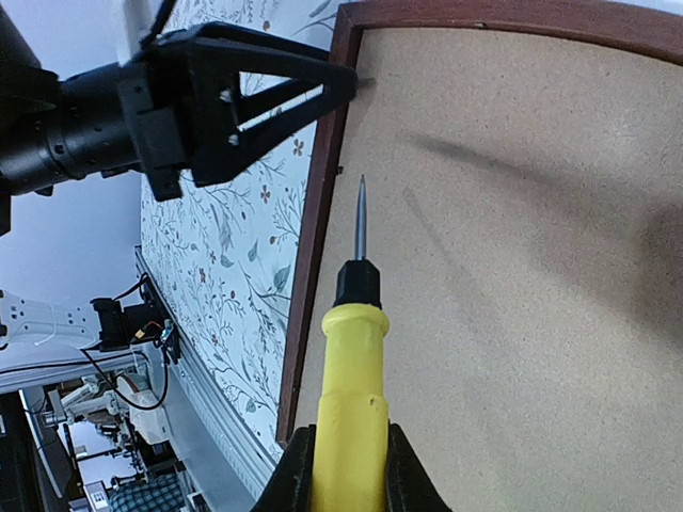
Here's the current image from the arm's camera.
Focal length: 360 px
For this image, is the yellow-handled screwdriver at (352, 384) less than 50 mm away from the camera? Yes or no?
No
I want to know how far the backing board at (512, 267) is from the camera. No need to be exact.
132 mm
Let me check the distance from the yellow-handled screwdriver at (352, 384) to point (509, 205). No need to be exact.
93 mm
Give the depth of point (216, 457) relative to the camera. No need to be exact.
503 mm
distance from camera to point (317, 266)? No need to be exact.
220 mm
